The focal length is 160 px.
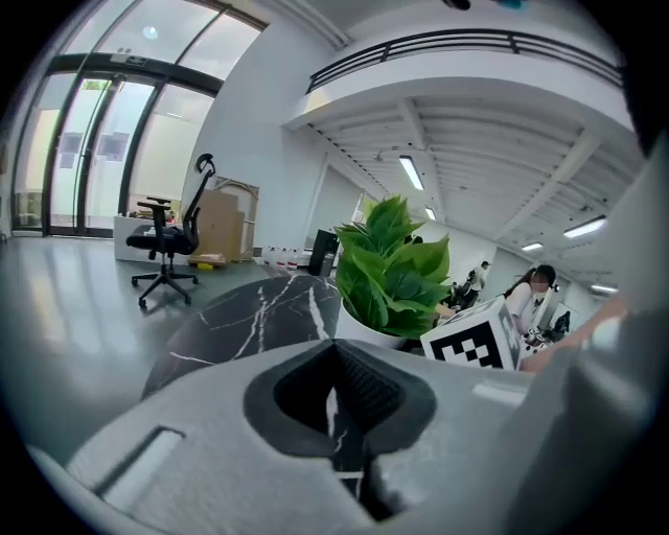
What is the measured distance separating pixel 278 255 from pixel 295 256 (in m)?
0.405

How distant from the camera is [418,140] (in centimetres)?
163.3

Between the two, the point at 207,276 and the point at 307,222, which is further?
the point at 307,222

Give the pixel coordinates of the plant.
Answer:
(393,272)

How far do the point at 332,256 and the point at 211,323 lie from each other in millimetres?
3383

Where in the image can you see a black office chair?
(168, 239)

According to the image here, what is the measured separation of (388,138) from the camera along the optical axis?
2.103 metres

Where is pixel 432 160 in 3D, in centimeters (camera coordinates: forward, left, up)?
(218.7, -169.4, 184.3)

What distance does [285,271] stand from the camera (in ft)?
9.914

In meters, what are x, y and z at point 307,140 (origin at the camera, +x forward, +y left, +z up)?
(2.526, 0.513, 2.401)

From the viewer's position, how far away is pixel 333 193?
11.949ft

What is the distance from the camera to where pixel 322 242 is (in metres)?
3.373

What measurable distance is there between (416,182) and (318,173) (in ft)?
6.545

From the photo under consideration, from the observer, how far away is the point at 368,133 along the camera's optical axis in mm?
2139

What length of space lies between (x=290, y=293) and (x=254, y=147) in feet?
9.016

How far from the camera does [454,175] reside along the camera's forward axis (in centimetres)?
233.6

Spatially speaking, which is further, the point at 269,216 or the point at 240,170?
the point at 269,216

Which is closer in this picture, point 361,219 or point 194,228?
point 194,228

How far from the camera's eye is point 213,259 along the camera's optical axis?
1.771 m
